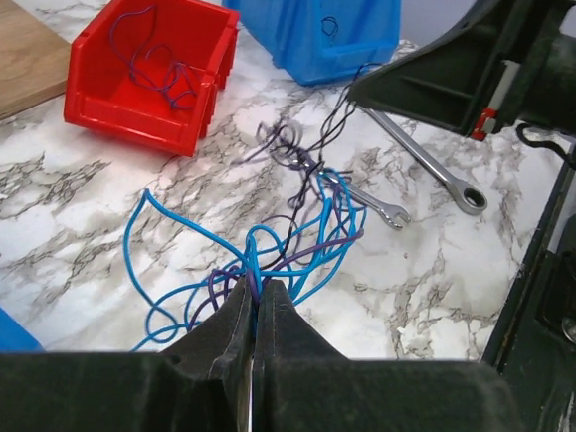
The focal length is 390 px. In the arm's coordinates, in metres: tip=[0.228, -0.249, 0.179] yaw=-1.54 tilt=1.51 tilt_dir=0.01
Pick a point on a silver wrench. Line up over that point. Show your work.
Silver wrench: at (470, 198)
Where the gripper would land: (219, 399)
Offset right in the picture ~ 0.280 m
Offset up in the picture ~ 0.244 m
Picture right, in the arm's axes = (cos(yaw), sin(yaw)) = (cos(-1.54), sin(-1.54)) = (0.031, -1.000)
Picture up, in the arm's axes = (-sin(yaw), cos(yaw)) = (1.000, 0.031)
Move = offset right * picture right + offset up * picture up = 0.280 * (0.031, -1.000) + 0.244 * (1.000, 0.031) = (0.253, -0.272) m
Target = tip + move = (0.228, -0.249) + (0.253, -0.272) = (0.481, -0.521) m
Length of the move = sqrt(0.253**2 + (-0.272)**2) = 0.371 m
Lined up to begin with (within 0.02 m)? 0.371 >= 0.02, so no
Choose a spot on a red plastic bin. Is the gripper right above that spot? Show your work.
Red plastic bin: at (153, 32)
Where the gripper would land: (219, 399)
Offset right in the picture ~ -0.112 m
Offset up in the picture ~ 0.380 m
Picture right, in the arm's axes = (cos(yaw), sin(yaw)) = (cos(-1.54), sin(-1.54)) = (0.031, -1.000)
Picture up, in the arm's axes = (-sin(yaw), cos(yaw)) = (1.000, 0.031)
Move = offset right * picture right + offset up * picture up = -0.112 * (0.031, -1.000) + 0.380 * (1.000, 0.031) = (0.377, 0.124) m
Target = tip + move = (0.228, -0.249) + (0.377, 0.124) = (0.605, -0.125) m
Length of the move = sqrt(0.377**2 + 0.124**2) = 0.397 m
Lined up (within 0.02 m)? 0.397 >= 0.02, so no
